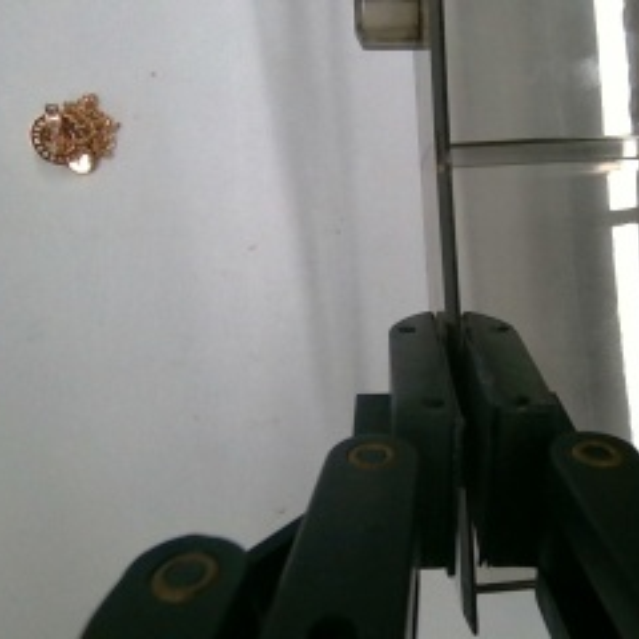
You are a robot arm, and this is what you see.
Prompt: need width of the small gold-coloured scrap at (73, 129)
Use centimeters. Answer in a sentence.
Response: From the image, the width of the small gold-coloured scrap at (73, 129) is estimated at 1.8 centimeters.

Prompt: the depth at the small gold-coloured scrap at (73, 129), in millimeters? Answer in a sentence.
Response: In this image, the depth of the small gold-coloured scrap at (73, 129) is roughly 146 millimeters.

